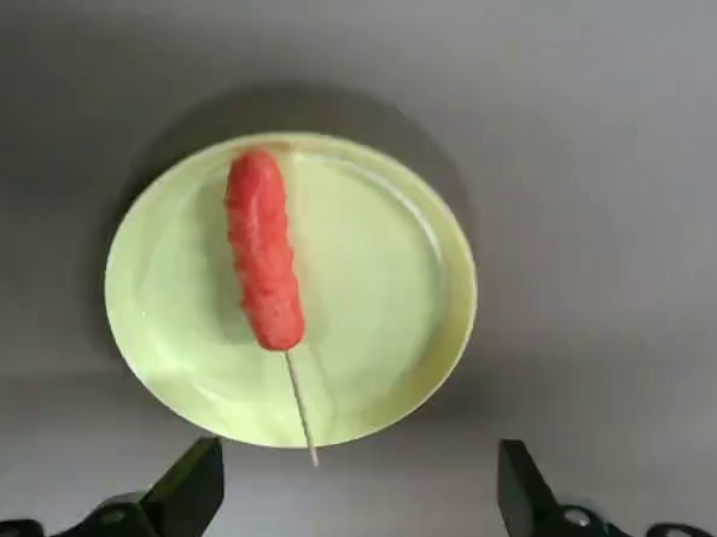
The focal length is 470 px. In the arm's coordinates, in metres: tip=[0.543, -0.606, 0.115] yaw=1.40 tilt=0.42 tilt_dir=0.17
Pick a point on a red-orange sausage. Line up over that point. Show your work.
Red-orange sausage: at (264, 249)
Spot straight below the gripper: (344, 283)
Error right in the picture ≈ -0.036 m
Error up in the picture ≈ 0.035 m
Picture right, in the arm's axes = (cos(yaw), sin(yaw)) = (cos(1.40), sin(1.40)) = (0.170, 0.985)
Picture up, in the arm's axes = (-sin(yaw), cos(yaw)) = (-0.985, 0.170)
Move = error right × picture right + error up × picture up = -0.036 × (0.170, 0.985) + 0.035 × (-0.985, 0.170) = (-0.041, -0.030) m
New position = tip + move = (0.543, -0.606) + (-0.041, -0.030) = (0.502, -0.636) m
Length of the move = √((-0.041)² + (-0.030)²) = 0.051 m
Lined up to begin with (within 0.02 m)? 0.051 ≥ 0.02, so no
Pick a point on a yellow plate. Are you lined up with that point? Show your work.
Yellow plate: at (373, 290)
Spot straight below the gripper: (344, 283)
Error right in the picture ≈ 0.015 m
Error up in the picture ≈ -0.006 m
Picture right, in the arm's axes = (cos(yaw), sin(yaw)) = (cos(1.40), sin(1.40)) = (0.170, 0.985)
Picture up, in the arm's axes = (-sin(yaw), cos(yaw)) = (-0.985, 0.170)
Move = error right × picture right + error up × picture up = 0.015 × (0.170, 0.985) + (-0.006) × (-0.985, 0.170) = (0.008, 0.014) m
New position = tip + move = (0.543, -0.606) + (0.008, 0.014) = (0.551, -0.592) m
Length of the move = √(0.008² + 0.014²) = 0.016 m
Lined up (within 0.02 m)? 0.016 < 0.02, so yes
